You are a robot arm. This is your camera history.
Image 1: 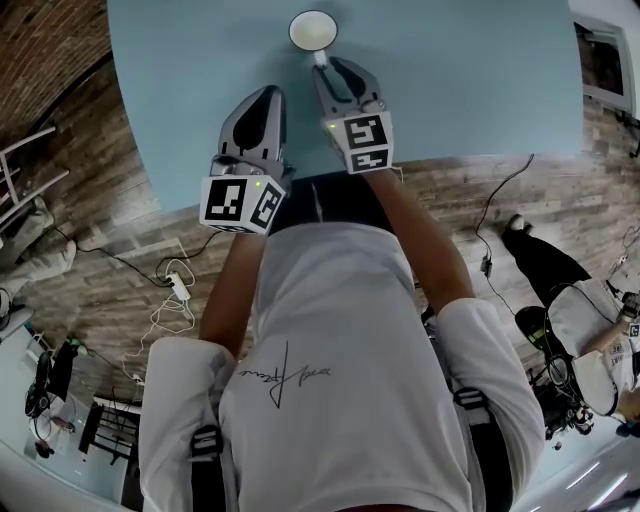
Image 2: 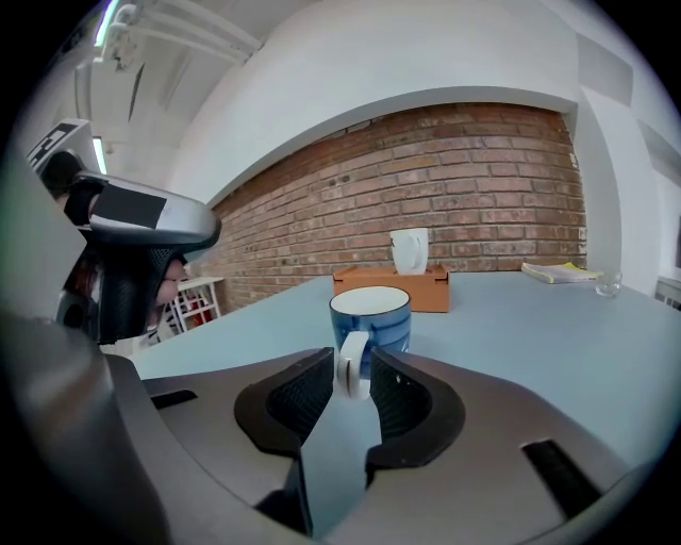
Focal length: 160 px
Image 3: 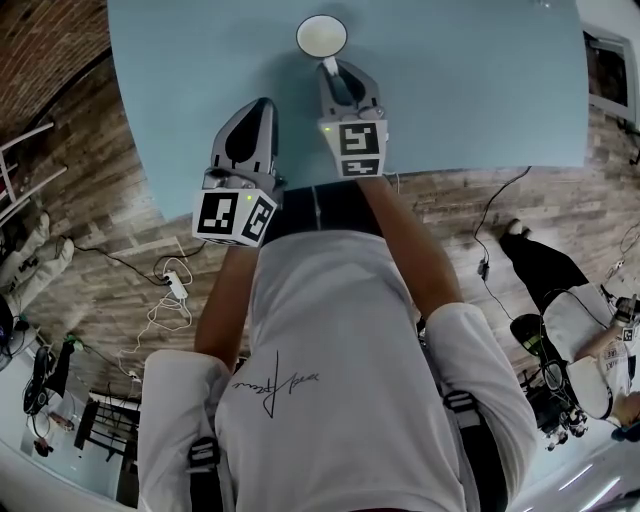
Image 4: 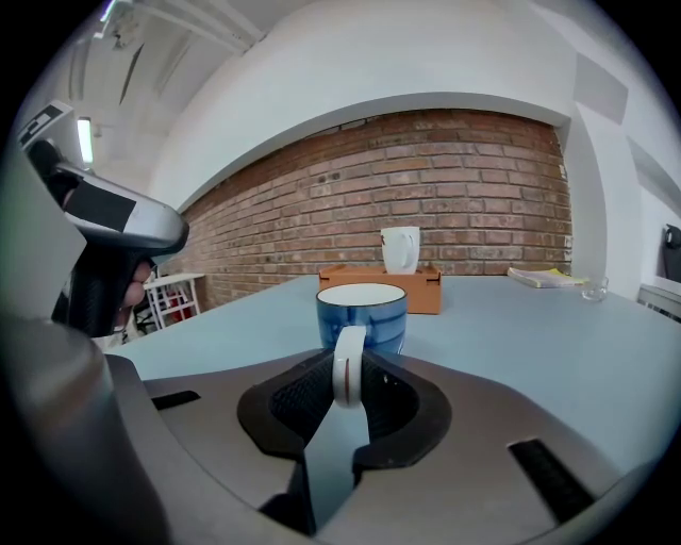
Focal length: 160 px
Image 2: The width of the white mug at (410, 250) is 69 mm.
